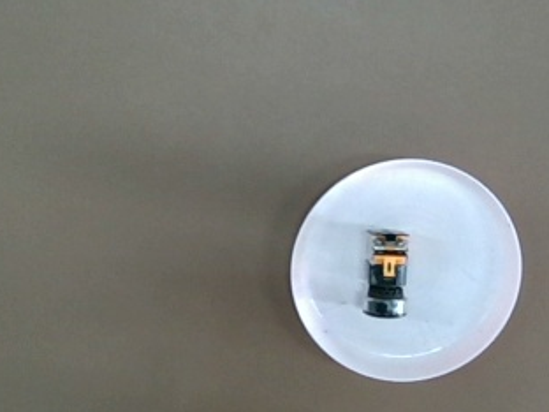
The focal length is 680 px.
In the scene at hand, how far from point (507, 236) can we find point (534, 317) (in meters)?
0.083

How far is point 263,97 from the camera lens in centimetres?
53.7

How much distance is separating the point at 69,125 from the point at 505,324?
0.394 metres

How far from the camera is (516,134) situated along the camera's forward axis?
53.5 cm

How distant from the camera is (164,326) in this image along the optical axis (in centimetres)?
57.7

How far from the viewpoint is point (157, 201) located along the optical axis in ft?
1.826

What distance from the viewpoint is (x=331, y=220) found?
0.547 meters

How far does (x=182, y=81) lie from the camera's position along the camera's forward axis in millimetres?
537

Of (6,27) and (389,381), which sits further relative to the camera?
(389,381)

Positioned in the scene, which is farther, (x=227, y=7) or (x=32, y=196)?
(x=32, y=196)

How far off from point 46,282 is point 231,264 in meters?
0.153

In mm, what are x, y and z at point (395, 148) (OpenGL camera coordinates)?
(97, 46, -541)

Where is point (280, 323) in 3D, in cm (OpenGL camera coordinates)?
(0.6, -9.8, -57.4)

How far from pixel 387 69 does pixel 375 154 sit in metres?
0.067

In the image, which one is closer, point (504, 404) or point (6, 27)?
point (6, 27)

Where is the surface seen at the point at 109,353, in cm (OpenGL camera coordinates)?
(-13.7, -12.3, -58.3)

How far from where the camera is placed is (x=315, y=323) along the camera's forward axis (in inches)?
22.00

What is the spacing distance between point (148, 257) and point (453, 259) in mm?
249

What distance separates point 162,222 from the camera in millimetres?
560

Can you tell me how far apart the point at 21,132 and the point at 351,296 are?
29.4cm

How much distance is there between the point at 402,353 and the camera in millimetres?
568
